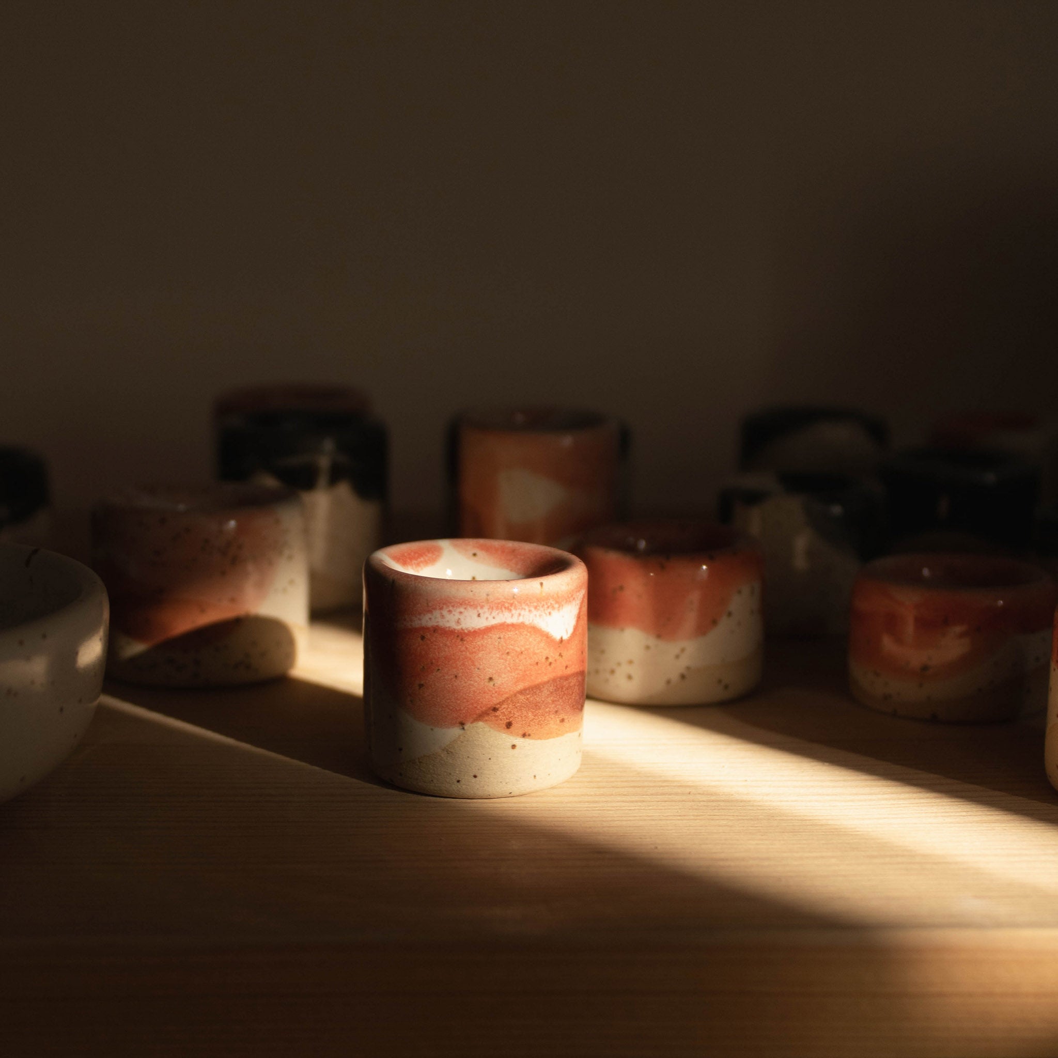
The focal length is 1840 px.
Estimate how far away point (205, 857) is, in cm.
49.9
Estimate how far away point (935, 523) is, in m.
0.708
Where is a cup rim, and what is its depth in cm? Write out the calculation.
Position in the image: (465, 583)
Opposite edges: (365, 564), (583, 564)
Apparent size = 583 − 365 = 218 px
Real size ≈ 6.4 cm
Distance from the camera = focal length × real size / apparent size = 1840 × 6.4 / 218 = 54.0 cm
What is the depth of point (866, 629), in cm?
60.0
